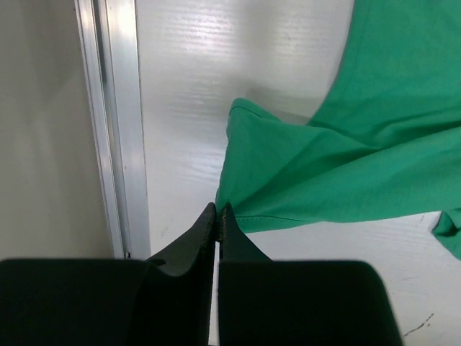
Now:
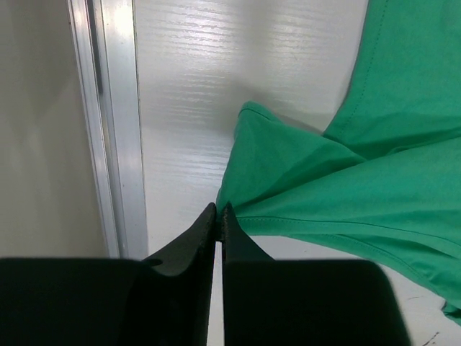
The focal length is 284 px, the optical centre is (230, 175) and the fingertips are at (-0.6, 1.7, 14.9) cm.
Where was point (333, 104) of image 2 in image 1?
[325, 84]
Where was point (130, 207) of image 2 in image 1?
[134, 207]
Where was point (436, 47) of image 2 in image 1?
[424, 26]
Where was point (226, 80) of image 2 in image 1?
[223, 75]
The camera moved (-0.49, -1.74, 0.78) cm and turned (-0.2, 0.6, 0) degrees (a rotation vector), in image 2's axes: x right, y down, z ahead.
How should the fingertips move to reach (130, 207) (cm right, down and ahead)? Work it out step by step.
Match in image 1: (134, 207)
Lens distortion: small
Without the rotation = (134, 207) rotated by (0.2, -0.6, 0) degrees = (131, 206)
Disparity in x = 131 − 130 = 1 px, too small to triangulate
Depth ≈ 22.2 cm
Right of the camera = (x − centre x) × depth / focal length = (130 − 230) × 22.2 / 284 = -7.8 cm
Down from the camera = (y − centre y) × depth / focal length = (207 − 175) × 22.2 / 284 = 2.5 cm
From the fingertips = (right, down, depth) − fingertips = (-7.8, 2.5, 22.2) − (-0.6, 1.7, 14.9) = (-7.2, 0.8, 7.3) cm
Between the fingers? no
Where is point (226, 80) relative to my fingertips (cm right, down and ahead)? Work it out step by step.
Match in image 1: (223, 75)
Lens distortion: small
Without the rotation = (223, 75) rotated by (0.2, -0.6, 0) degrees = (220, 74)
Disparity in x = 220 − 226 = -6 px, too small to triangulate
Depth ≈ 17.3 cm
Right of the camera = (x − centre x) × depth / focal length = (226 − 230) × 17.3 / 284 = -0.2 cm
Down from the camera = (y − centre y) × depth / focal length = (80 − 175) × 17.3 / 284 = -5.8 cm
From the fingertips = (right, down, depth) − fingertips = (-0.2, -5.8, 17.3) − (-0.6, 1.7, 14.9) = (0.4, -7.5, 2.4) cm
Between the fingers? no
